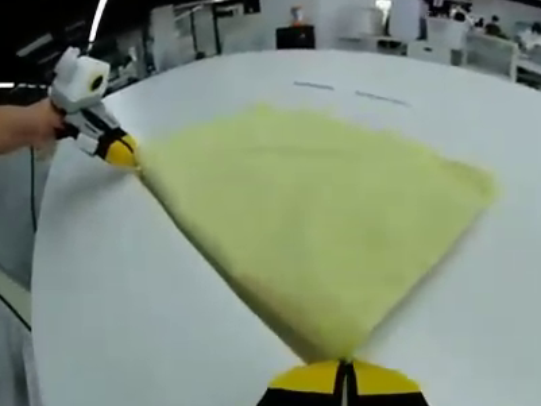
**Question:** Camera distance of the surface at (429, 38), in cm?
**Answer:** 185.9

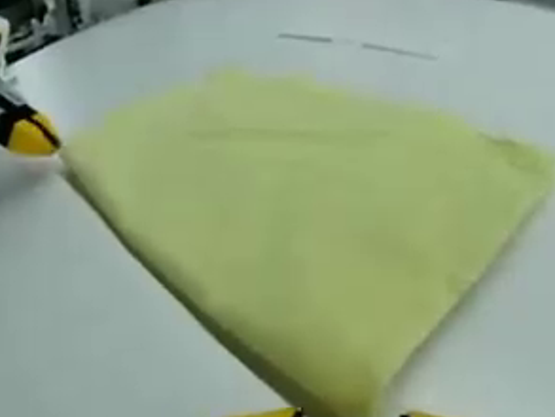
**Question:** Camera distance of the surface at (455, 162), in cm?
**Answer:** 22.0

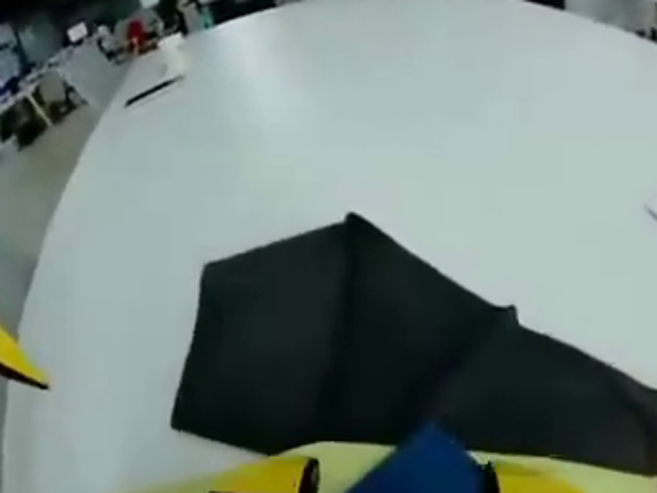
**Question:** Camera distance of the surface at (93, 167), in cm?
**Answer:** 55.7

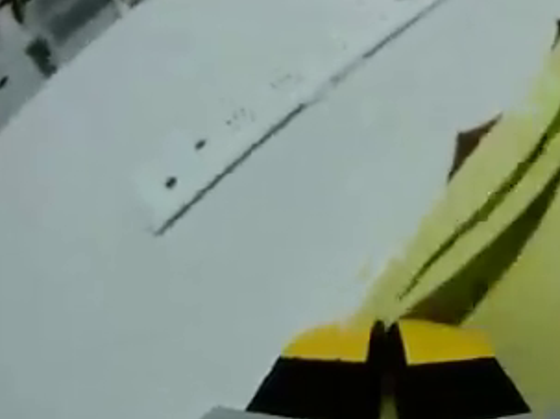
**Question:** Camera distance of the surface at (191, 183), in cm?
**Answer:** 24.8

